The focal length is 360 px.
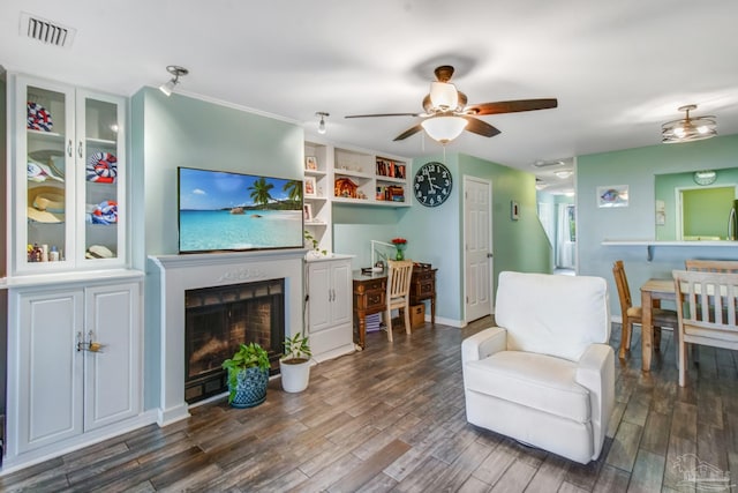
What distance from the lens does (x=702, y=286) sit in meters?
2.79

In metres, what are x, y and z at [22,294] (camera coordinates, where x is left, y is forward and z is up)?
(1.95, 2.04, -0.27)

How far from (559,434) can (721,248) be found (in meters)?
3.93

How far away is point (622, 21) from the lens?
1.85m

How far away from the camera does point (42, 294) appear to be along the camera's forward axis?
2107 mm

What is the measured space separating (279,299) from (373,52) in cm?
214

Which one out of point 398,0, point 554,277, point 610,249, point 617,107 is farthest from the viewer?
point 610,249

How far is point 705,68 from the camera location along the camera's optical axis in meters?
2.42

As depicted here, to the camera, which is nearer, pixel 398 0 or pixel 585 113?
pixel 398 0

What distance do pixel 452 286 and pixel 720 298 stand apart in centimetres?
266

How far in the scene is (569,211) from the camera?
1033 centimetres

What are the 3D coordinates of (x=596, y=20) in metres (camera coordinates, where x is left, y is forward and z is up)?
(-1.15, 1.83, 1.14)

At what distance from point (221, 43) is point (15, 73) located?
4.58ft

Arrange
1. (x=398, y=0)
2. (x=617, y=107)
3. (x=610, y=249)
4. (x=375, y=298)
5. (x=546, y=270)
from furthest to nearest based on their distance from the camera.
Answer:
(x=546, y=270) → (x=610, y=249) → (x=375, y=298) → (x=617, y=107) → (x=398, y=0)

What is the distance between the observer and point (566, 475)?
188 centimetres

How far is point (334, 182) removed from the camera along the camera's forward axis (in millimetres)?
4297

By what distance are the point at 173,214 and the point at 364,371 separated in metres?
2.07

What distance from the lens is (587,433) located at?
188 cm

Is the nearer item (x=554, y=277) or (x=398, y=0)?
(x=398, y=0)

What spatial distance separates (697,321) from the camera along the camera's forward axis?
290 centimetres

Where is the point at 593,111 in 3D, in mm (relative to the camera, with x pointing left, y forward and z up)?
(-2000, 3234, 1203)

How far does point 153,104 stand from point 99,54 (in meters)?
0.46

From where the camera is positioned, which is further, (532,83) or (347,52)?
(532,83)
